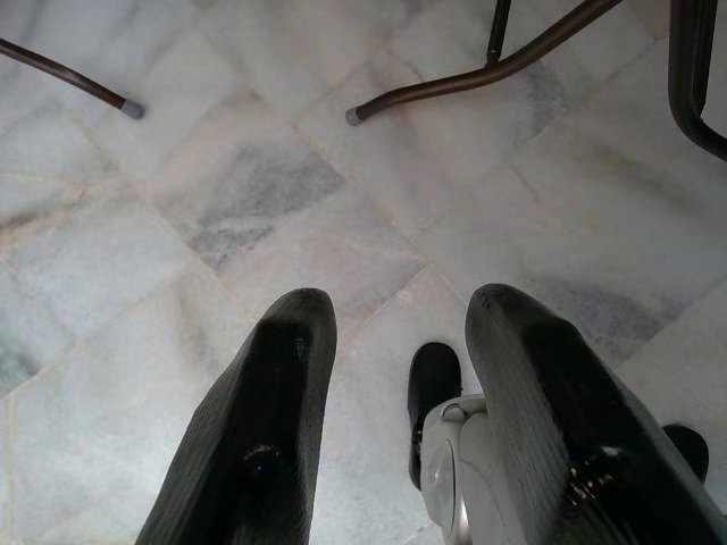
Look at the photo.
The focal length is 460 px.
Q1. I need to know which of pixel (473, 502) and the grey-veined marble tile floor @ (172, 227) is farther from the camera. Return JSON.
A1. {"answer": "grey-veined marble tile floor @ (172, 227)"}

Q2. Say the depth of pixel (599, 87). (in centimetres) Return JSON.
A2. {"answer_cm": 68}

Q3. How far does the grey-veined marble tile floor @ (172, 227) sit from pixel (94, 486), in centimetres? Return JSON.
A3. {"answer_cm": 38}

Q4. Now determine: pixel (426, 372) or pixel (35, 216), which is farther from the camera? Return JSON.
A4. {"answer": "pixel (35, 216)"}

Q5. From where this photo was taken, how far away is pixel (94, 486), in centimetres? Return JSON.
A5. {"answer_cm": 64}

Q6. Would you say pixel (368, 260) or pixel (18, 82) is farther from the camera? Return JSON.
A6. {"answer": "pixel (18, 82)"}

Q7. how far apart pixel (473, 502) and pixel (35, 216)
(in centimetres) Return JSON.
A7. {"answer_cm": 79}

